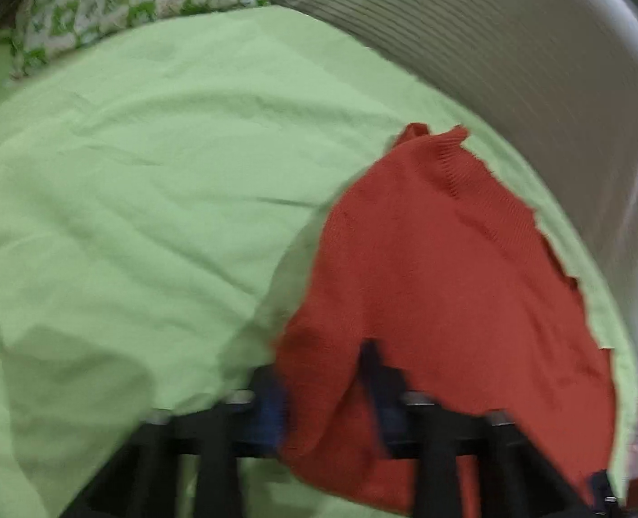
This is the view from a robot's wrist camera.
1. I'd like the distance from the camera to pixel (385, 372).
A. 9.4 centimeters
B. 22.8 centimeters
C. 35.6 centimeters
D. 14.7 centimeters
A. 9.4 centimeters
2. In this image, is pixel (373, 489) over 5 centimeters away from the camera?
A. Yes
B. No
A. Yes
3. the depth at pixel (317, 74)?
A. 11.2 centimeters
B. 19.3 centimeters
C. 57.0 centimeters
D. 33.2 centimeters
B. 19.3 centimeters
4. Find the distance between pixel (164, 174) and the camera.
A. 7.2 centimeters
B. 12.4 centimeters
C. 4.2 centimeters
B. 12.4 centimeters
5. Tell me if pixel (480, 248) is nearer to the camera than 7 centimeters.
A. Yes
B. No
B. No
